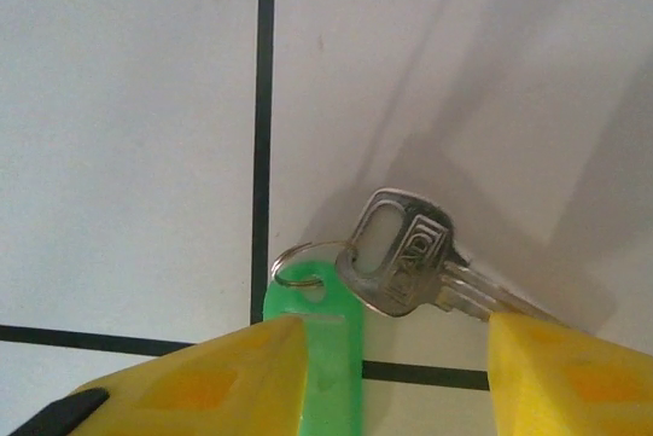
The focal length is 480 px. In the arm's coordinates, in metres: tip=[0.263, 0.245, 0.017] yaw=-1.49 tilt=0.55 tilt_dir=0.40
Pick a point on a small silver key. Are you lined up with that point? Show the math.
Small silver key: pixel (423, 269)
Spot straight below the gripper: (402, 329)
Offset right in the image ≈ 0.005 m
Offset up in the image ≈ 0.013 m
Image right, in the arm's axes = (cos(yaw), sin(yaw)) = (cos(-1.49), sin(-1.49)) = (0.081, -0.997)
Image up, in the arm's axes = (-sin(yaw), cos(yaw)) = (0.997, 0.081)
Move = offset right × image right + offset up × image up = 0.005 × (0.081, -0.997) + 0.013 × (0.997, 0.081) = (0.013, -0.004) m
New position = tip + move = (0.263, 0.245) + (0.013, -0.004) = (0.276, 0.241) m
Length of the move = √(0.013² + (-0.004)²) = 0.014 m
Lined up (within 0.02 m)? 0.014 < 0.02, so yes
